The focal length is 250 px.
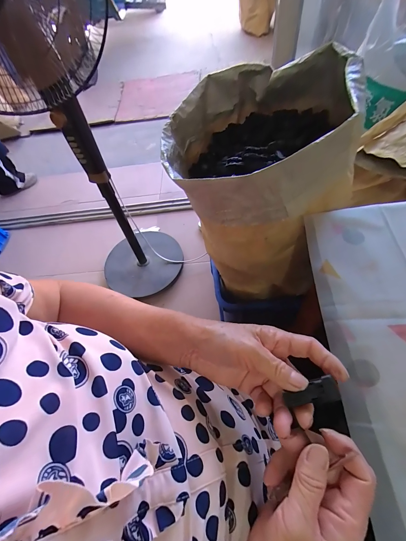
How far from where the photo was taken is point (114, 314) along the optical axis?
0.295 meters

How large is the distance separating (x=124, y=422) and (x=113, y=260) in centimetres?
100.3

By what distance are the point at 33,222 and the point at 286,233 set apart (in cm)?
143.0

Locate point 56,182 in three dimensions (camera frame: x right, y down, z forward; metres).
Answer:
(-0.874, -0.524, 1.464)

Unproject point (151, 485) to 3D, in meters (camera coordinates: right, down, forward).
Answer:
(-0.038, 0.160, 0.183)

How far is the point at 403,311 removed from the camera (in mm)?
321

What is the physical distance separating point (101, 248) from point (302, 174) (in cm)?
116.0

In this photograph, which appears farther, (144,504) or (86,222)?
(86,222)

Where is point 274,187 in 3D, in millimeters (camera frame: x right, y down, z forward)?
(91, -106, 313)

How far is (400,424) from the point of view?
0.261m

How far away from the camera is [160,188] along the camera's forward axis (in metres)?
1.374

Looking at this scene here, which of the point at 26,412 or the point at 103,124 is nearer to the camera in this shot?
the point at 26,412

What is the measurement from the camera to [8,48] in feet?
1.624

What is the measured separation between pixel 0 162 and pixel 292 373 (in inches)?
71.05

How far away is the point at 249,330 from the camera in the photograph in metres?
0.247

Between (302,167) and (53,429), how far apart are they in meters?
0.348

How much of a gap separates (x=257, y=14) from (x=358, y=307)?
262.3 cm

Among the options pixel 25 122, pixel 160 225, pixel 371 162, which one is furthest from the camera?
pixel 25 122

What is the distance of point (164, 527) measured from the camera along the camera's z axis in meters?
0.172

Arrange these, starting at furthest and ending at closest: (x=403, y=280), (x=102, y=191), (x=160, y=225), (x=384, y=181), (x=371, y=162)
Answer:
(x=160, y=225) > (x=102, y=191) > (x=384, y=181) > (x=371, y=162) > (x=403, y=280)

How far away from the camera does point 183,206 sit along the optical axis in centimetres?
127.0

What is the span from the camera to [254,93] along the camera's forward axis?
520mm

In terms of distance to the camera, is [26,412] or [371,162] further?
[371,162]
